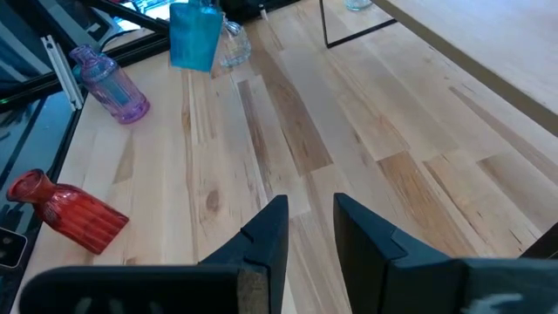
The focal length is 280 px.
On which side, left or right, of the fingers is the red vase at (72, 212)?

left

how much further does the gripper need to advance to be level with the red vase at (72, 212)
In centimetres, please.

16.8

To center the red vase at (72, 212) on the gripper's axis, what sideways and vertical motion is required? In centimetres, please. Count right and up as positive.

-24.1, -10.8

